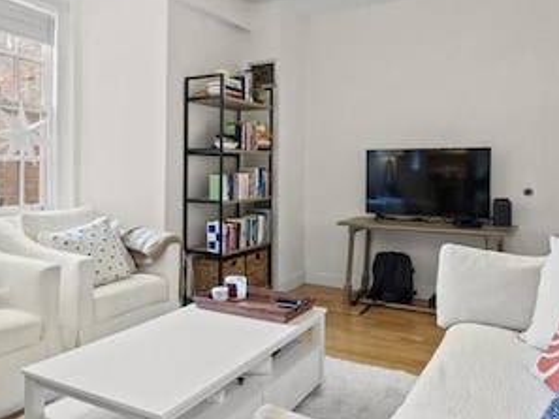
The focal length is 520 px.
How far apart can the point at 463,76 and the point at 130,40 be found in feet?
8.67

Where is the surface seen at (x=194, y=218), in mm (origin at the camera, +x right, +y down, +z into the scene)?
(-678, 67, 4051)

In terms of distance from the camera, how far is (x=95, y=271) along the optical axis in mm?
2963

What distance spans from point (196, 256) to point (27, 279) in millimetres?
1613

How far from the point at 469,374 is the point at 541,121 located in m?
3.02

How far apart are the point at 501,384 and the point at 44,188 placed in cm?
317

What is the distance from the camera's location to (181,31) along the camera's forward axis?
3768 millimetres

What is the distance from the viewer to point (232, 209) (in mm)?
4269

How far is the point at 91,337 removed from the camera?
2.67 m

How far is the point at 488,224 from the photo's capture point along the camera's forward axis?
4.11m

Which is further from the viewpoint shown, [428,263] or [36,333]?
[428,263]

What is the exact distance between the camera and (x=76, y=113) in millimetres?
3766

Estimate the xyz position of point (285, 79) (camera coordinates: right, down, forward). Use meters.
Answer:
(0.03, -1.14, 4.55)

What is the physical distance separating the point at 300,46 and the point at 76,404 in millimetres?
3841

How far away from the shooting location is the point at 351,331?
357 cm

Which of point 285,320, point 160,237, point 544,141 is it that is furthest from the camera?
point 544,141

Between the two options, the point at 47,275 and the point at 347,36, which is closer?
the point at 47,275

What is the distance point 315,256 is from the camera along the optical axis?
4950 mm

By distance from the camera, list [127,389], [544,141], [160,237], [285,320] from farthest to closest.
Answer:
[544,141] > [160,237] > [285,320] > [127,389]

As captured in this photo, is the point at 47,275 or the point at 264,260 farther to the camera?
the point at 264,260

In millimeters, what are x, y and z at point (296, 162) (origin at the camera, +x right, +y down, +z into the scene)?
(130, -436, 4791)

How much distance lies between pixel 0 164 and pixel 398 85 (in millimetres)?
3202

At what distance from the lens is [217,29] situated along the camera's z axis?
13.8ft
